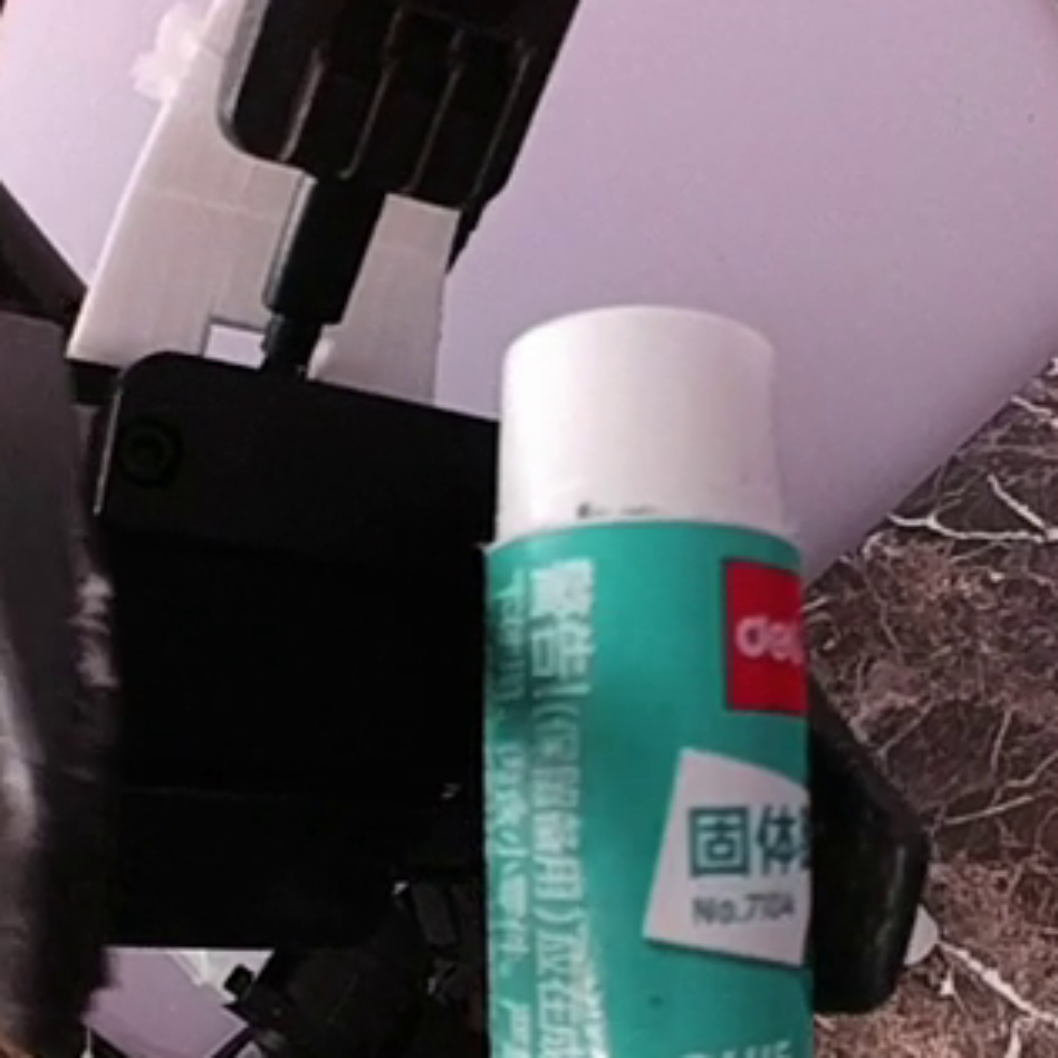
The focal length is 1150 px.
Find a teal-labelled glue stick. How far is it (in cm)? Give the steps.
Position in the image: (647, 657)
Edges: (490, 870), (808, 865)
Apparent size = sqrt((808 - 490)**2 + (870 - 865)**2) = 318 px
True size ~ 2.2 cm
Distance from the camera = focal length * true size / apparent size = 1150 * 2.2 / 318 = 8.0 cm
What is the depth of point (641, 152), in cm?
64.6
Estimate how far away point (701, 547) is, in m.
0.077
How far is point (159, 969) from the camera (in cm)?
70.0
